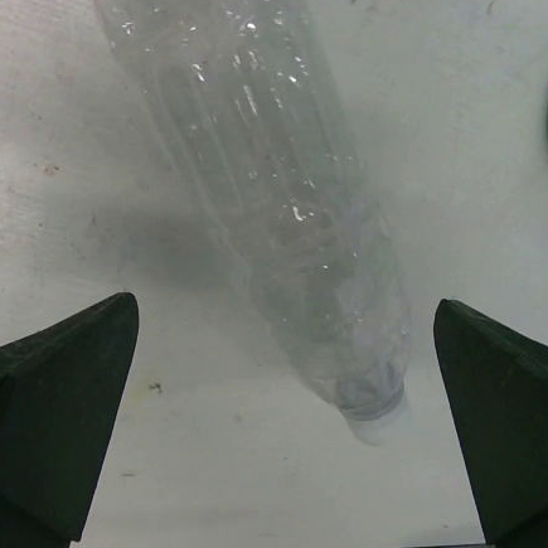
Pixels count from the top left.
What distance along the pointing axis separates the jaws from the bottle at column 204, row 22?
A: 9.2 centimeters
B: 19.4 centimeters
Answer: A
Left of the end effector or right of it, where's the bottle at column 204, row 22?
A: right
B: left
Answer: B
